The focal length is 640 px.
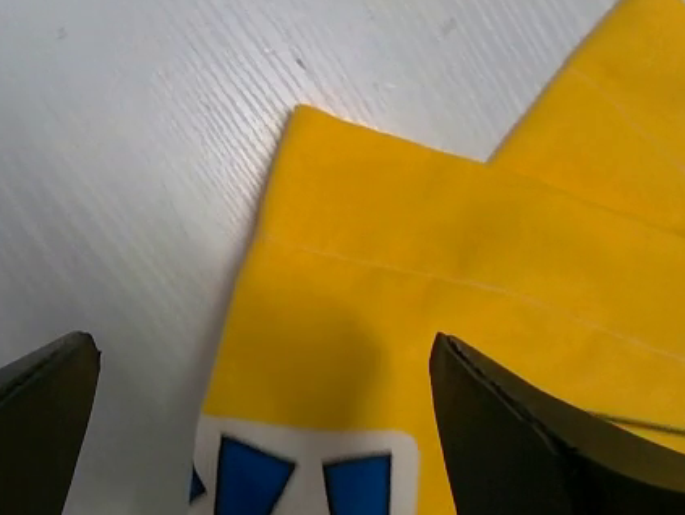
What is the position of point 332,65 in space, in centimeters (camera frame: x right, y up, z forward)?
(-0.3, 6.2, 20.8)

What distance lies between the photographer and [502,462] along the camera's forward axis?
0.10m

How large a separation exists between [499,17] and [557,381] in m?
0.13

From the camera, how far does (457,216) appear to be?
8.55 inches

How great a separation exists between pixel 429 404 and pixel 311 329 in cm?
4.5

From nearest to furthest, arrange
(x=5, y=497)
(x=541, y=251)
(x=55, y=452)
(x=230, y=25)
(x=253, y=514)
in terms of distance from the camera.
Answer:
(x=5, y=497), (x=55, y=452), (x=253, y=514), (x=230, y=25), (x=541, y=251)

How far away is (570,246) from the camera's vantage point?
0.23 meters

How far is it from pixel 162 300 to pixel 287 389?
0.05 meters

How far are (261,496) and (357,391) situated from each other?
0.138 ft

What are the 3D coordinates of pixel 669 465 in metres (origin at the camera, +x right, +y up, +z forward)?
(0.040, -0.025, 0.079)

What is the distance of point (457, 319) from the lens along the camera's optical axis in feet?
0.72

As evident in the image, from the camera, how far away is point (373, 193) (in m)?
0.21

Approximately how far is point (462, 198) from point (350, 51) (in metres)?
0.06

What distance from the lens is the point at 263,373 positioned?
0.19 m

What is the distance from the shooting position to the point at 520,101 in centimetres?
22.3

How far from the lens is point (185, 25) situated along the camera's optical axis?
0.20 m

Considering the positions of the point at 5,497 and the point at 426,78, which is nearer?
the point at 5,497

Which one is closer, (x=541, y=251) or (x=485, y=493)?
(x=485, y=493)

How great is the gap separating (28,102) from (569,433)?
0.17m

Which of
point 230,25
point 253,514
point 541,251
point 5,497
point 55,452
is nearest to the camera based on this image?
point 5,497

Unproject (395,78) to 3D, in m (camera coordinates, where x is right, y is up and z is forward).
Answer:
(0.017, 0.059, 0.213)

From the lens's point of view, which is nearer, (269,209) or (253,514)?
(253,514)

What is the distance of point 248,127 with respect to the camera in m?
0.20
